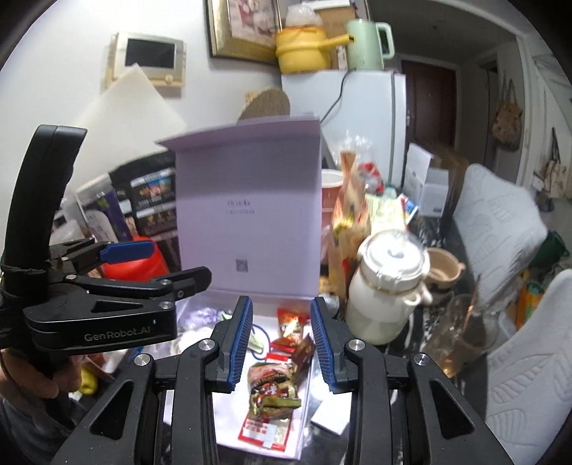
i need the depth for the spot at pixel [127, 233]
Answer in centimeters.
27.2 centimeters

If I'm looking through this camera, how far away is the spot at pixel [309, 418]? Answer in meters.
0.210 meters

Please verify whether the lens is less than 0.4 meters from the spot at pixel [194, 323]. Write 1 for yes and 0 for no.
1

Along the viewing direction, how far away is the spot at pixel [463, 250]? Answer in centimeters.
43.6 centimeters

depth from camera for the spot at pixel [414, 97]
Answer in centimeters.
234.9 centimeters

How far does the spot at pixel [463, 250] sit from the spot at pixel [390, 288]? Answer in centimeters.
42.3 centimeters

